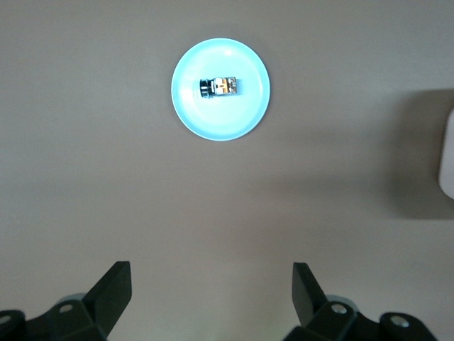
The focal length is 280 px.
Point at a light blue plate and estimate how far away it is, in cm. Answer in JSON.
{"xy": [221, 117], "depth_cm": 53.9}
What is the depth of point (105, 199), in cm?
59.7
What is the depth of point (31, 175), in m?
0.59
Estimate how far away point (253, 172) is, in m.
0.56
